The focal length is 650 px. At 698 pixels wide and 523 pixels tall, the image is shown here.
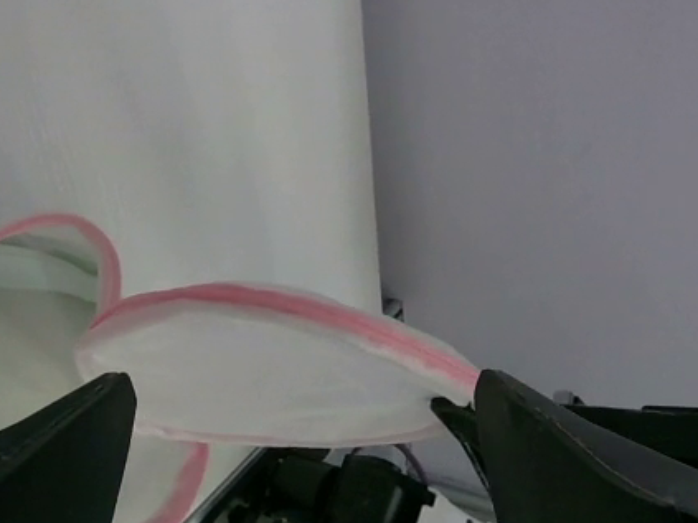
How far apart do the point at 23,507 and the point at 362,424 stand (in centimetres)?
17.9

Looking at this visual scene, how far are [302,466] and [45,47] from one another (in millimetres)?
413

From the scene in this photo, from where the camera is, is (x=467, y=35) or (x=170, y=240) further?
(x=467, y=35)

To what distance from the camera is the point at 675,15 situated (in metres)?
0.586

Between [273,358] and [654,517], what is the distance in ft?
0.523

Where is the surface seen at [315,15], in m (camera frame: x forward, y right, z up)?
(0.597, -0.031, 0.222)

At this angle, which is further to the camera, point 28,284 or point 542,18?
point 542,18

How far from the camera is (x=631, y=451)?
97mm

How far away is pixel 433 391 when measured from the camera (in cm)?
23.4

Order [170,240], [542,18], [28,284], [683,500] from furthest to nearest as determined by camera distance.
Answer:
[542,18]
[170,240]
[28,284]
[683,500]

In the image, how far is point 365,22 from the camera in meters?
0.691

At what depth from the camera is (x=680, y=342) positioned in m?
0.705

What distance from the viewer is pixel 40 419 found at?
0.104 m

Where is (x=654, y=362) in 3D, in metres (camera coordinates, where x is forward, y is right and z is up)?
(0.727, 0.334, -0.112)

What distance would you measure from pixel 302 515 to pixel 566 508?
517 millimetres

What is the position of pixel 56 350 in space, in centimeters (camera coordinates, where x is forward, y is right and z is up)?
(38.3, -18.1, -5.5)

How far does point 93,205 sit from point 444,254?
481 mm

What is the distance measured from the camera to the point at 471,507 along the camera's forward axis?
0.903 meters

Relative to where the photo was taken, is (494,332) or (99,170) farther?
(494,332)

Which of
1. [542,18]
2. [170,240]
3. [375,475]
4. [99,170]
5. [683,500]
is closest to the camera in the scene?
[683,500]

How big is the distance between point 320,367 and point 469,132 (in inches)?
20.99

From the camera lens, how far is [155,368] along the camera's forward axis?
0.222 meters

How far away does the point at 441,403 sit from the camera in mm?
246
